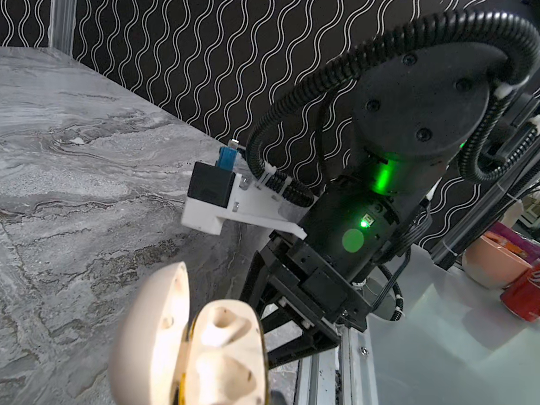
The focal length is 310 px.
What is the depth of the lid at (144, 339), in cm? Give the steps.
True size ≈ 1.6 cm
Edges: (117, 332), (181, 350)
Size in pixels = sqrt((181 - 117)^2 + (350 - 332)^2) = 66 px
Depth = focal length * true size / size in pixels = 310 * 1.6 / 66 = 7.5 cm
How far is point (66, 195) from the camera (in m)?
0.37
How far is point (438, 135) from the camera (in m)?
0.14
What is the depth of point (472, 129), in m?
0.14
